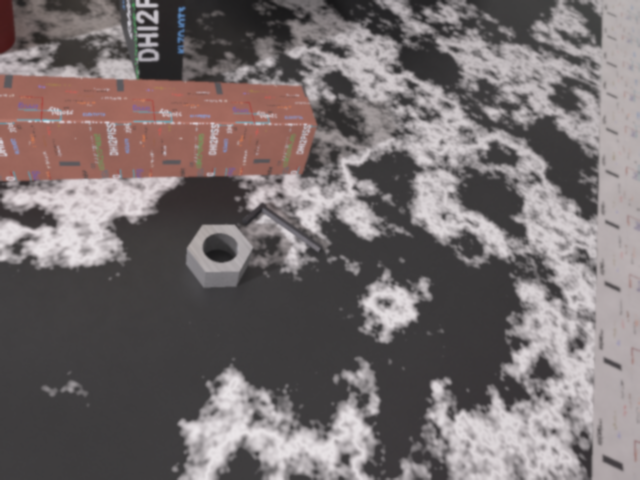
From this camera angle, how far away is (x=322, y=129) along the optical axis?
1.303ft

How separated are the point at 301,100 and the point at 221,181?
0.247 ft

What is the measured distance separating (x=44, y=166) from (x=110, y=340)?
11.5cm

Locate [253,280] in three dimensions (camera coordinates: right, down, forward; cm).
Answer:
(-3.9, 2.4, 30.4)

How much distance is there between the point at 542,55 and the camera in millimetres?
552

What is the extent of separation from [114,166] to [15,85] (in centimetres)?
6.6

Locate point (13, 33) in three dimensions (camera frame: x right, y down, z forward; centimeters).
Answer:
(-21.8, -14.7, 36.5)

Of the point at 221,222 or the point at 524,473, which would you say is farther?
the point at 221,222

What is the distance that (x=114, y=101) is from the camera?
0.968 feet

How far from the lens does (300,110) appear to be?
0.330 m

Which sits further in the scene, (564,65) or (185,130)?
(564,65)

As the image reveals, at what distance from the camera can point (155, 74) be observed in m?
0.369

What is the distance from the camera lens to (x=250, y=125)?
31.3 cm

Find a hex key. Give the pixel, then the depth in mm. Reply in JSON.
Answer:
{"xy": [283, 223], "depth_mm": 329}

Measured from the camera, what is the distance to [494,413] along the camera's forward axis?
11.49 inches

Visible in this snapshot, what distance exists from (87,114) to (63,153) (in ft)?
0.097

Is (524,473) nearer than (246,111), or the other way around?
(524,473)

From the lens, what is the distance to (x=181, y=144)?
1.024 feet
